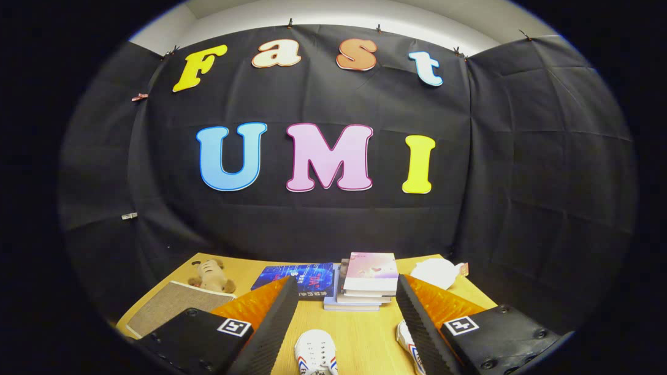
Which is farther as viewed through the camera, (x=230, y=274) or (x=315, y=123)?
(x=315, y=123)

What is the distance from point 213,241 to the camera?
2.755ft

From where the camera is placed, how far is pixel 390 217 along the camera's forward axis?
854 mm

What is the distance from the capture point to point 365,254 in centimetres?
65.1

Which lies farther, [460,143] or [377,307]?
[460,143]

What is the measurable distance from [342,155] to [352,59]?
0.553 m

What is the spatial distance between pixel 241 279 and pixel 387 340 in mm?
540

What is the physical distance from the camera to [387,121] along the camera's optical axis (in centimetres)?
81.4

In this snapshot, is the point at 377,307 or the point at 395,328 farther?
the point at 377,307

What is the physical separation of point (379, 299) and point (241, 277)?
0.497m

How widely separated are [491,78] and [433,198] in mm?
871

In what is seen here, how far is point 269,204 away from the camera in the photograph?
2.675 feet

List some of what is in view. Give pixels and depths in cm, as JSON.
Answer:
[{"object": "wooden table", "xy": [364, 342], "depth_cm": 32.4}]

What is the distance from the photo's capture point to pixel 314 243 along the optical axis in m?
0.841

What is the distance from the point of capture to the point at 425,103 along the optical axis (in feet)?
2.689

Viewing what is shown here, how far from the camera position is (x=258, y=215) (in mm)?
818

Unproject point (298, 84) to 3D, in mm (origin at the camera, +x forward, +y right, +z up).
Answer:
(769, -161, 517)

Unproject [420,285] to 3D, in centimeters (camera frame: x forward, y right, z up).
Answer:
(11.2, 5.8, -7.6)
